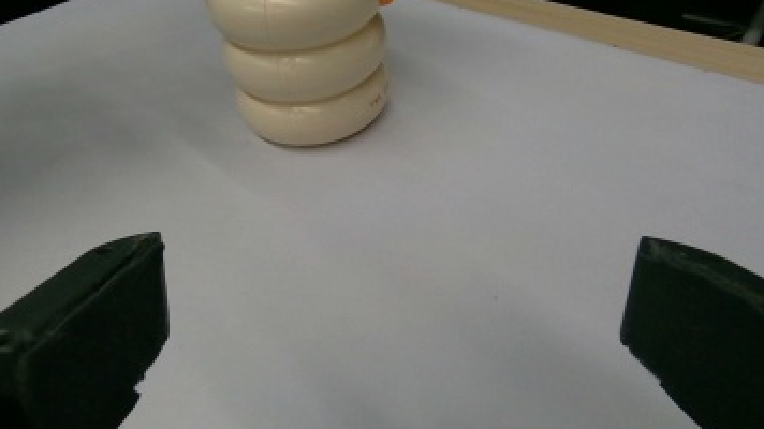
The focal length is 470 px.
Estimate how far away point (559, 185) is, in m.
0.251
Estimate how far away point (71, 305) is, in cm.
6.4
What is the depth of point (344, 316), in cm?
21.1
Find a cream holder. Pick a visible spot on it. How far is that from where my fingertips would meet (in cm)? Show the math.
Where the fingertips would meet: pixel (383, 239), depth ≈ 11.2 cm
Cream holder: pixel (301, 28), depth ≈ 24.0 cm
Forward = object depth − fingertip depth = 24.0 − 11.2 = 12.8 cm
Right of the fingertips ≈ -3.2 cm
Down from the fingertips ≈ -10.1 cm
Straight-line distance = √(forward² + right² + down²) = √(12.8² + (-3.2)² + (-10.1)²) = 16.6 cm
